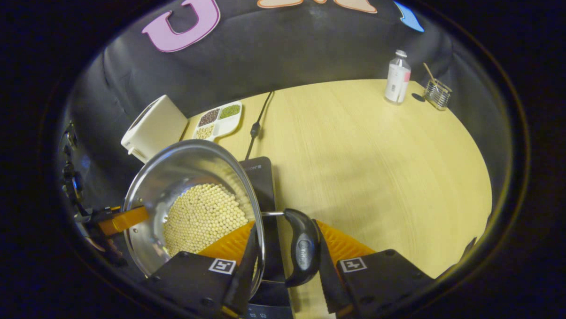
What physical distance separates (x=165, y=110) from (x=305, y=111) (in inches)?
16.88

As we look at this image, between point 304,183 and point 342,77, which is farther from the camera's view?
point 342,77

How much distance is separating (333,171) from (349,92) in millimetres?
298

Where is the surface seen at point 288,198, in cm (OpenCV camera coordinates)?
(0.9, 7.5, 24.8)

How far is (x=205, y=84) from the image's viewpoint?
38.8cm

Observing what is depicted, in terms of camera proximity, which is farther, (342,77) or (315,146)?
(342,77)

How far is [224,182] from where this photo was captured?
7.77 inches

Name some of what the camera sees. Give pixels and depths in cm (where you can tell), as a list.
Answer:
- small bottle (398, 83): 25.7 cm
- power cord (256, 125)
- wire holder (438, 93)

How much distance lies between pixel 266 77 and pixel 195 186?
0.40 metres

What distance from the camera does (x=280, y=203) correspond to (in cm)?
24.5

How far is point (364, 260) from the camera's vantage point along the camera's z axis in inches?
2.35

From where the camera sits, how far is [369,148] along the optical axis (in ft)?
0.88

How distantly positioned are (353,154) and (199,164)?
0.872ft

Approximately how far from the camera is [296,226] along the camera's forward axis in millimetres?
116

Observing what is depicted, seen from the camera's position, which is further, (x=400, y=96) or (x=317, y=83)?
(x=317, y=83)

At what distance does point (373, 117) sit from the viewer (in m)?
0.31

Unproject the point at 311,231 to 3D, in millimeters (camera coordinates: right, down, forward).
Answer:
(23, 66, 109)

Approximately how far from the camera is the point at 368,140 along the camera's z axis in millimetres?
279
